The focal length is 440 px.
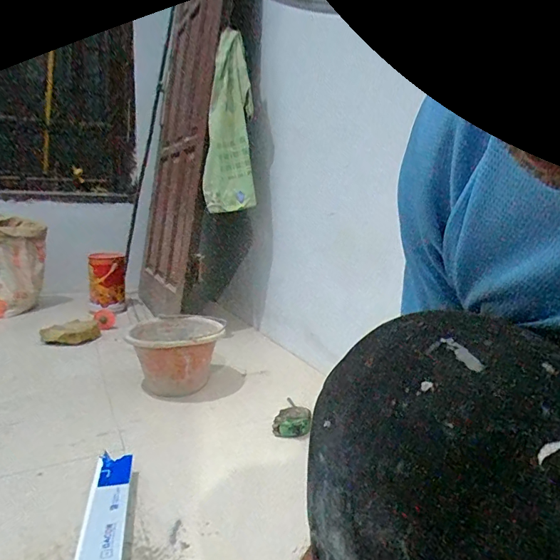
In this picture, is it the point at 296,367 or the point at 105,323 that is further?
the point at 105,323

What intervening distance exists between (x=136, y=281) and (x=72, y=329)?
53.5 centimetres

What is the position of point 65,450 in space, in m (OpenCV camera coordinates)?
(-0.443, 0.352, 0.900)

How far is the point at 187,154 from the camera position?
5.547 feet

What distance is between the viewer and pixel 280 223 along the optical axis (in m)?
1.514

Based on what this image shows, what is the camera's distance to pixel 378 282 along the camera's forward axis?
127.3 centimetres

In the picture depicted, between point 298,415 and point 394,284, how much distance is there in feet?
1.587

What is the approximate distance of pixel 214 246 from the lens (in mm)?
1504

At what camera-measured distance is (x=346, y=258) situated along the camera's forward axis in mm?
1337

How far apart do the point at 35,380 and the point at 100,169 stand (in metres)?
1.080

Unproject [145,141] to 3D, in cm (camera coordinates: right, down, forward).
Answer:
(-63.8, -65.9, 207.3)

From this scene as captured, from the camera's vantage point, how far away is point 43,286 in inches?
76.15

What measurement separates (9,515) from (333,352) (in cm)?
84.8

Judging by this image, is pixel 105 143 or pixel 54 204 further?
pixel 105 143

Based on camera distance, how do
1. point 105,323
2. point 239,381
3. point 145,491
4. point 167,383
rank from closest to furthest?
point 145,491, point 167,383, point 239,381, point 105,323

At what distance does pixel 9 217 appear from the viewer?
1.805 meters

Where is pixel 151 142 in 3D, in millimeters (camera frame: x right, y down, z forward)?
(-585, -627, 1983)

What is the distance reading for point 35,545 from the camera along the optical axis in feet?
2.138

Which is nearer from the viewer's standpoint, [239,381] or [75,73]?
[239,381]

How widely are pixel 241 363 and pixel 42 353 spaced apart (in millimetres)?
669

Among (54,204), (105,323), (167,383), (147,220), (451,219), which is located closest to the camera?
(451,219)

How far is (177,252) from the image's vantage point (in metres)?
1.670

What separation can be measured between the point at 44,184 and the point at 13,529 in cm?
164.1
